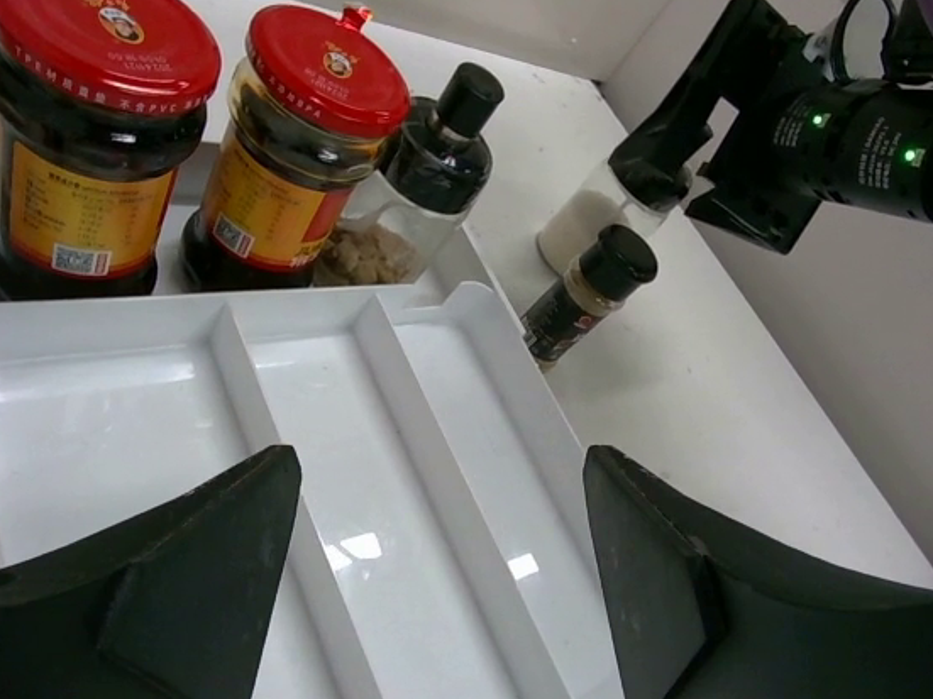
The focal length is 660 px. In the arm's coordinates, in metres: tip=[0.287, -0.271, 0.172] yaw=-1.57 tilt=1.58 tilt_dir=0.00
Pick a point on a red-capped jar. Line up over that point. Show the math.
Red-capped jar: pixel (97, 65)
Spot straight below the gripper: (240, 651)
Offset right in the picture ≈ -0.106 m
Offset up in the picture ≈ 0.108 m
Picture right, in the arm's axes = (cos(yaw), sin(yaw)) = (cos(-1.57), sin(-1.57)) = (0.001, -1.000)
Picture up, in the arm's axes = (-sin(yaw), cos(yaw)) = (1.000, 0.001)
Move = offset right * picture right + offset up * picture up = -0.106 * (0.001, -1.000) + 0.108 * (1.000, 0.001) = (0.108, 0.106) m
Goal = tip + move = (0.287, -0.271) + (0.108, 0.106) = (0.395, -0.165) m
Length of the move = sqrt(0.108^2 + 0.106^2) = 0.151 m
Already lined up (within 0.02 m)? 0.151 >= 0.02, so no
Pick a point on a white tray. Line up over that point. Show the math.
White tray: pixel (441, 643)
Spot straight below the gripper: (240, 651)
Offset right in the picture ≈ 0.087 m
Offset up in the picture ≈ 0.018 m
Picture right, in the arm's axes = (cos(yaw), sin(yaw)) = (cos(-1.57), sin(-1.57)) = (0.001, -1.000)
Picture up, in the arm's axes = (-sin(yaw), cos(yaw)) = (1.000, 0.001)
Move = offset right * picture right + offset up * picture up = 0.087 * (0.001, -1.000) + 0.018 * (1.000, 0.001) = (0.018, -0.087) m
Goal = tip + move = (0.287, -0.271) + (0.018, -0.087) = (0.305, -0.358) m
Length of the move = sqrt(0.018^2 + (-0.087)^2) = 0.089 m
Already lined up (within 0.02 m)? 0.089 >= 0.02, so no
